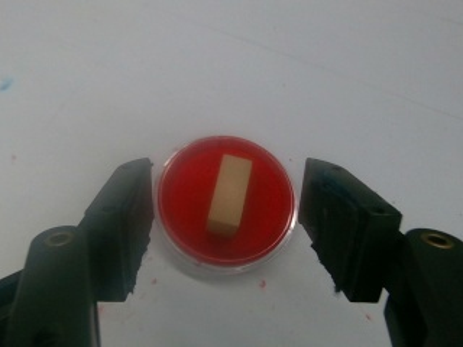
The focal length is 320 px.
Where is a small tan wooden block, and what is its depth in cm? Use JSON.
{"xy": [230, 184], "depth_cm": 15.0}
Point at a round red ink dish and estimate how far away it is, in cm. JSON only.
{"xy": [224, 255], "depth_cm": 15.9}
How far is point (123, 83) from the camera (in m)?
0.219
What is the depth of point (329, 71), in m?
0.232
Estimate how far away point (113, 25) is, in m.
0.241
